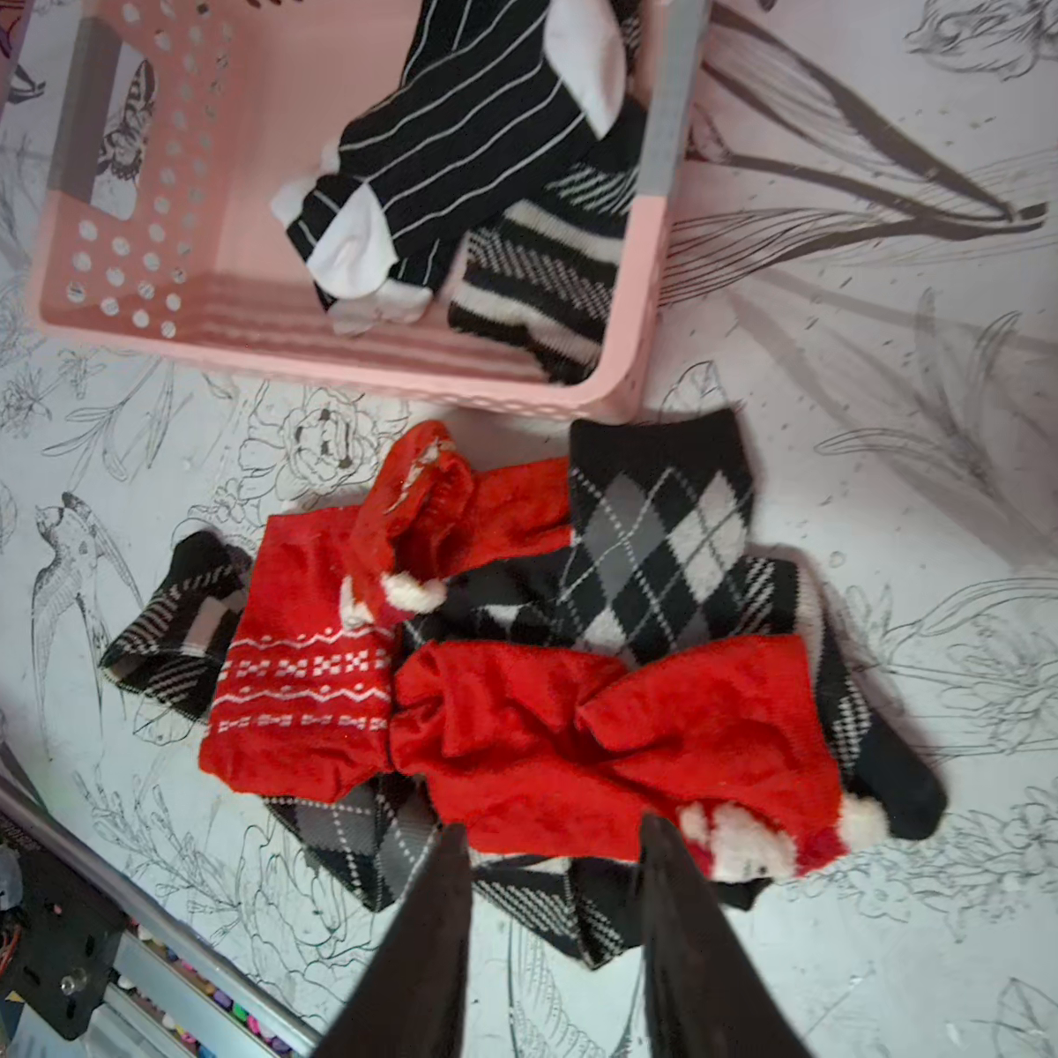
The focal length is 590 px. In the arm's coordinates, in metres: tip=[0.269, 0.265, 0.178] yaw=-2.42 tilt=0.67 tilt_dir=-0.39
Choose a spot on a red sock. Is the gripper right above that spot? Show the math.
Red sock: pixel (604, 734)
Going straight down, the gripper lands at: (673, 713)
Gap right in the picture ≈ -0.024 m
Gap up in the picture ≈ -0.008 m
Picture right, in the arm's axes = (cos(yaw), sin(yaw)) = (cos(-2.42), sin(-2.42)) = (-0.751, -0.661)
Picture up, in the arm's axes = (-sin(yaw), cos(yaw)) = (0.661, -0.751)
Move = gap right · picture right + gap up · picture up = -0.024 · (-0.751, -0.661) + (-0.008) · (0.661, -0.751) = (0.013, 0.022) m
New position = tip + move = (0.269, 0.265) + (0.013, 0.022) = (0.282, 0.287) m
Length of the move = √(0.013² + 0.022²) = 0.026 m
Lined up (within 0.02 m)? 0.026 ≥ 0.02, so no
